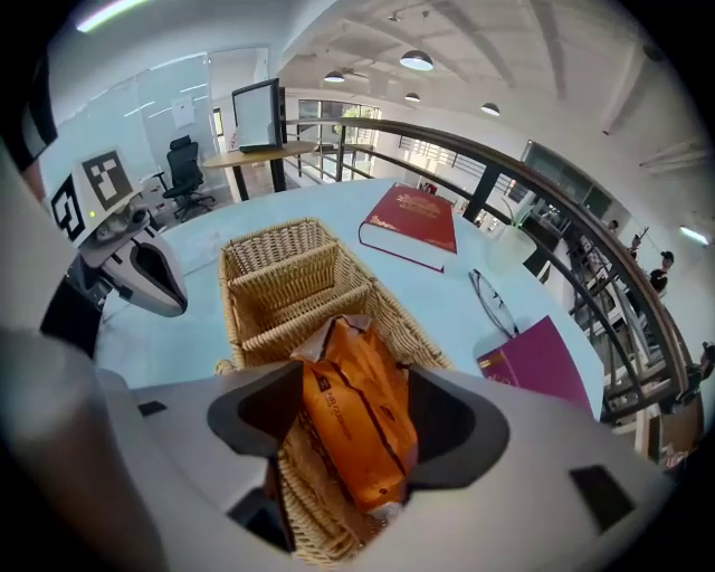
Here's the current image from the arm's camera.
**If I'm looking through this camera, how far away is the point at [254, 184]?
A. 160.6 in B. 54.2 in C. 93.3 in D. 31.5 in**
C

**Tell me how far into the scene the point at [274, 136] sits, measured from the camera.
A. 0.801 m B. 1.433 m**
A

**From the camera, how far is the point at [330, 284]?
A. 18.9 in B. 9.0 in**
B

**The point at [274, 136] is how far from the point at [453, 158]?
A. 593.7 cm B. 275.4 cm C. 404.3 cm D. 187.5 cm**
A

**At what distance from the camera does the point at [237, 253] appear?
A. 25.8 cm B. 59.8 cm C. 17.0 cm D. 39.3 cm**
C

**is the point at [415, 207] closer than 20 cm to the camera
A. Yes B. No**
B

